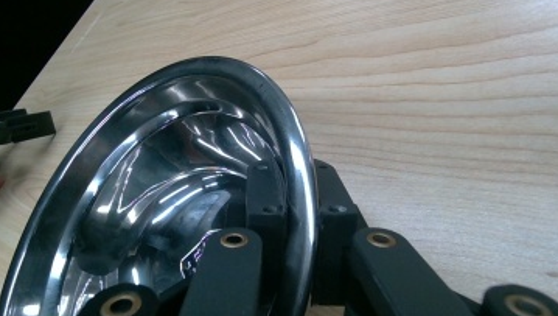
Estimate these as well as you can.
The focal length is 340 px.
Can you estimate how far the spot at x=383, y=126 is from the bowl located at x=165, y=206? Answer in cm.
~11.1cm.
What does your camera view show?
My black gripper is holding a shiny metal bowl by its rim, with a light wooden surface behind it.
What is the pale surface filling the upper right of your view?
It is a light wooden tabletop.
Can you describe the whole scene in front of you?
A shiny, reflective metal bowl is tilted up on the left, with its rim between the black fingers of my gripper. Behind it is a pale surface with visible wood grain. Part of a black object shows at the left edge, and the upper left corner is dark.
